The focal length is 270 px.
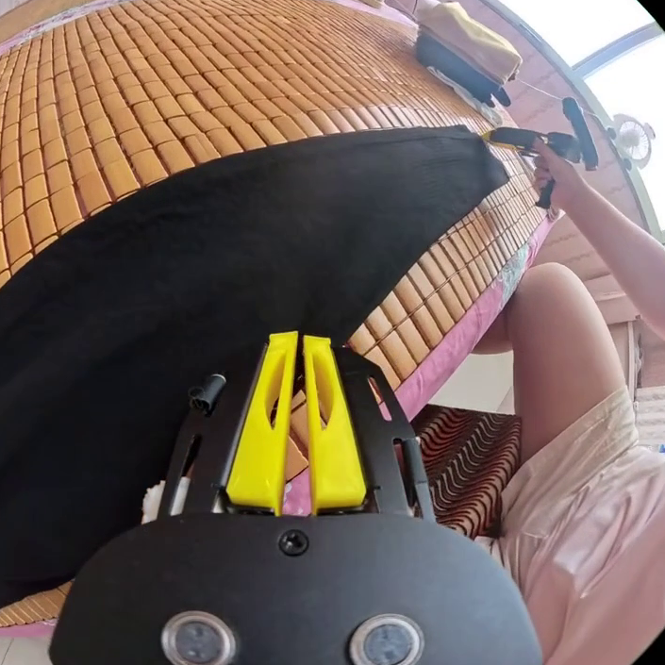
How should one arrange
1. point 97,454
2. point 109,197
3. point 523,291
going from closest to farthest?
point 97,454, point 109,197, point 523,291

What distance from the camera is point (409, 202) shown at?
0.913 ft

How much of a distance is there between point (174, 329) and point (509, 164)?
774 millimetres

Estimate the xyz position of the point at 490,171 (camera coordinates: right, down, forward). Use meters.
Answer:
(0.315, -0.308, 0.413)

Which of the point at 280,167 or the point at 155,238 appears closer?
the point at 155,238

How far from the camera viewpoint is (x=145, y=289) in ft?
0.48

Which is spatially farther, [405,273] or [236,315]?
[405,273]

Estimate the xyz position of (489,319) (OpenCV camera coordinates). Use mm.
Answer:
(228, -19, 352)

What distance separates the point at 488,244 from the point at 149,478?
47.2 cm

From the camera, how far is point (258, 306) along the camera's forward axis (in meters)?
0.18

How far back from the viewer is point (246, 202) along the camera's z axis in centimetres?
19.2

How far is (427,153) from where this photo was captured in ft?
1.06

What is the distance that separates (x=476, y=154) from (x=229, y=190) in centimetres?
47.2

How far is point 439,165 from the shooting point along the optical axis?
328mm

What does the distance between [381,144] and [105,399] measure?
37.6cm

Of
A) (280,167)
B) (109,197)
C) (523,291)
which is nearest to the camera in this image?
(109,197)

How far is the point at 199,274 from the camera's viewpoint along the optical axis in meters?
0.16

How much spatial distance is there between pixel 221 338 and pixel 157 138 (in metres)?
0.20

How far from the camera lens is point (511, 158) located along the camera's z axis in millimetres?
527

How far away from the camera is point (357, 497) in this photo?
0.06 m

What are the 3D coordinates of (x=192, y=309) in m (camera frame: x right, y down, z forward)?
(-0.091, -0.015, 0.159)

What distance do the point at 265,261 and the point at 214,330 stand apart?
64 mm
